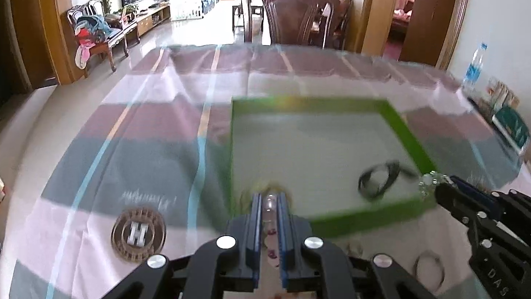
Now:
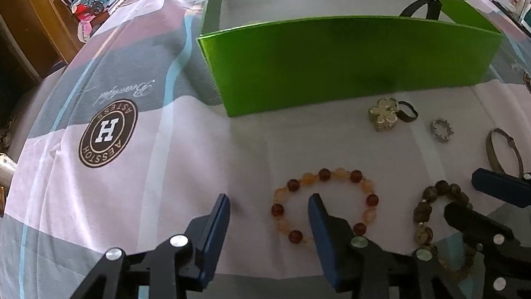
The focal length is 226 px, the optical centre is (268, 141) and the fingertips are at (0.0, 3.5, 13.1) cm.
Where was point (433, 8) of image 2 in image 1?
[392, 175]
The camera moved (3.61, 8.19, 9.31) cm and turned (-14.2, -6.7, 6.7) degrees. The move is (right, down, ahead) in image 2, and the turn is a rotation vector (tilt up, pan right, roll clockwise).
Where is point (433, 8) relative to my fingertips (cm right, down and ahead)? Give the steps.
Same point in image 1: (392, 175)
Lens distortion: too large to triangulate
Estimated depth ≈ 13.4 cm
Right of the camera ≈ 15.0 cm
Down from the camera ≈ -12.0 cm
From the fingertips = (right, down, depth) - fingertips = (15.0, -12.0, 13.4) - (0.0, 3.5, 13.1) = (15.0, -15.5, 0.3) cm
Between the fingers? no
